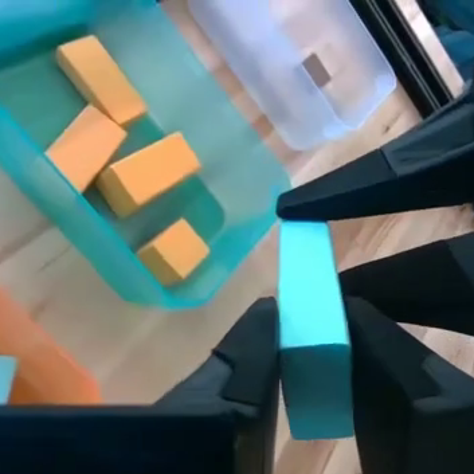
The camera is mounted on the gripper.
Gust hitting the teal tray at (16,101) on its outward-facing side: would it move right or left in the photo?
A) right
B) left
A
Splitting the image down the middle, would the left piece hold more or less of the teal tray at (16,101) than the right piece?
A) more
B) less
A
